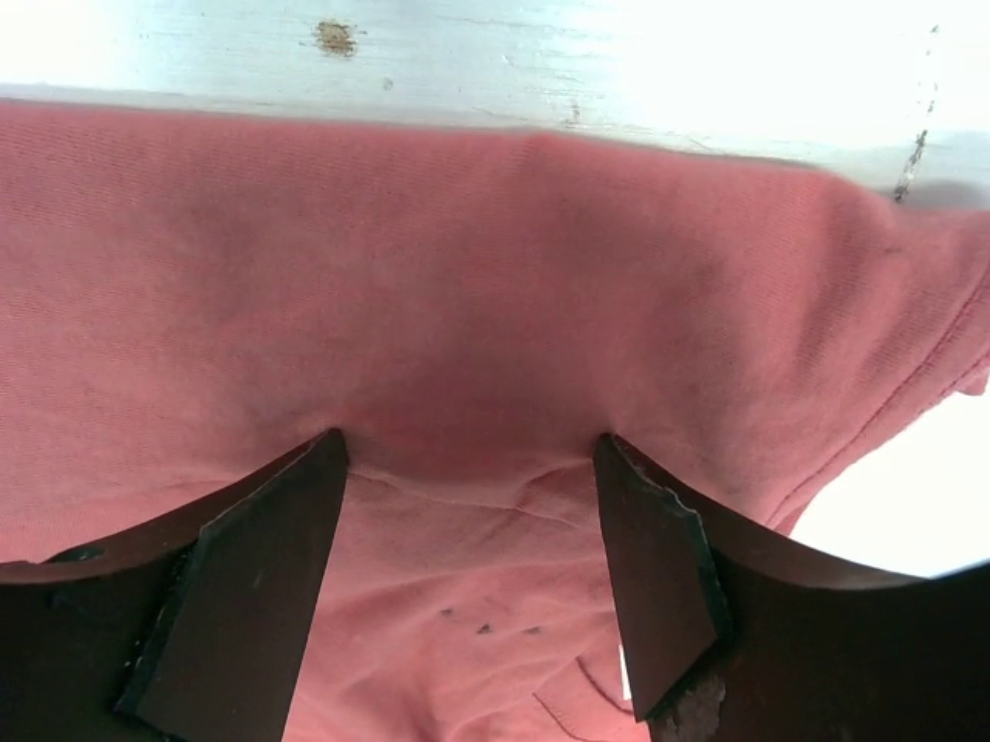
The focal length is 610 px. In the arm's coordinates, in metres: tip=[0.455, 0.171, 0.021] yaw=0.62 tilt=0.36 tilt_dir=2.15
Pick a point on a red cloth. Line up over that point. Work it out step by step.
Red cloth: pixel (228, 289)
Spot straight below the gripper: (469, 447)
Gap right in the image ~ -0.050 m
Gap up in the image ~ 0.042 m
Image right, in the arm's axes = (cos(yaw), sin(yaw)) = (cos(0.62), sin(0.62)) = (0.814, 0.581)
Image up, in the arm's axes = (-sin(yaw), cos(yaw)) = (-0.581, 0.814)
Move = gap right * image right + gap up * image up = -0.050 * (0.814, 0.581) + 0.042 * (-0.581, 0.814) = (-0.065, 0.005) m
New position = tip + move = (0.455, 0.171) + (-0.065, 0.005) = (0.390, 0.176) m
Length of the move = sqrt((-0.065)**2 + 0.005**2) = 0.065 m
Lined up before the move (within 0.02 m)? 0.065 >= 0.02, so no
